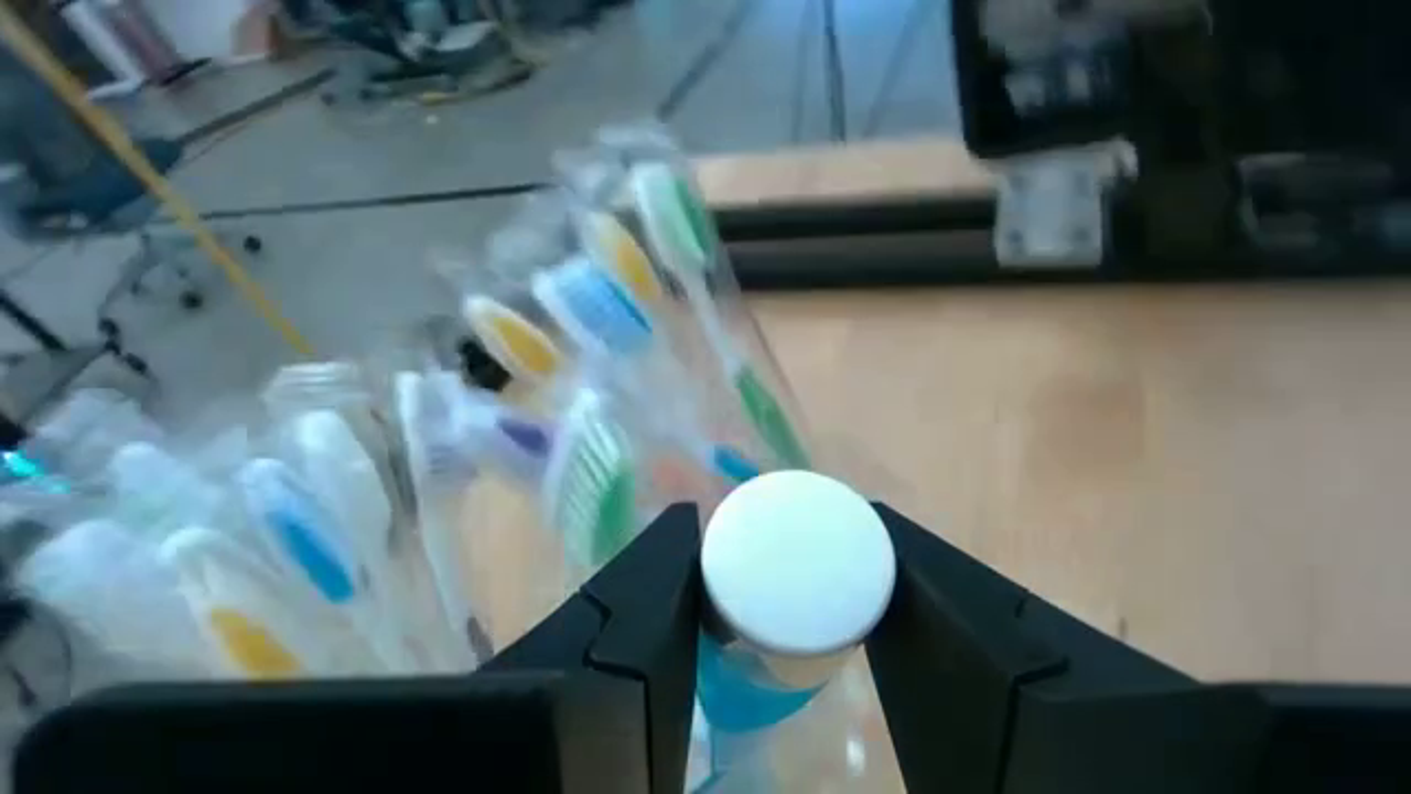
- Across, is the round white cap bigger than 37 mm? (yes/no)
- no
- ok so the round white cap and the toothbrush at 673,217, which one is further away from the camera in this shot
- the toothbrush
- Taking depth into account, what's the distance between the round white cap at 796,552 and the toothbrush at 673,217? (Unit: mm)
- 129 mm
